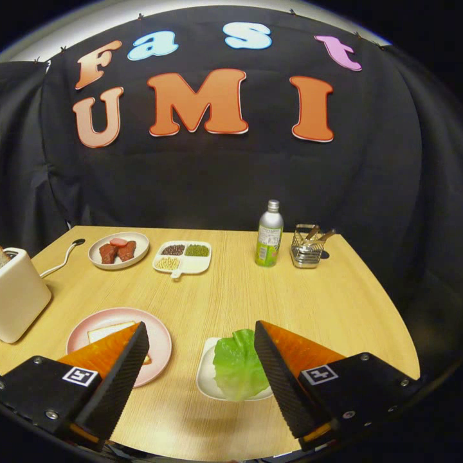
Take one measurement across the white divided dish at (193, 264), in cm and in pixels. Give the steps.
Actual size: about 16.8 cm
Edges: (153, 259), (210, 259)
Apparent size = 210 - 153 = 57 px
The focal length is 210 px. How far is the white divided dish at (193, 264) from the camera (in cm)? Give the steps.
Distance = focal length * actual size / apparent size = 210 * 16.8 / 57 = 61.9 cm
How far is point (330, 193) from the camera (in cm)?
68.1
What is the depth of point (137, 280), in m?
0.540
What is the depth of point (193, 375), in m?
0.286
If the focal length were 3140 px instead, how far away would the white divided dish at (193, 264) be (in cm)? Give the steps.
Distance = focal length * actual size / apparent size = 3140 * 16.8 / 57 = 925.5 cm
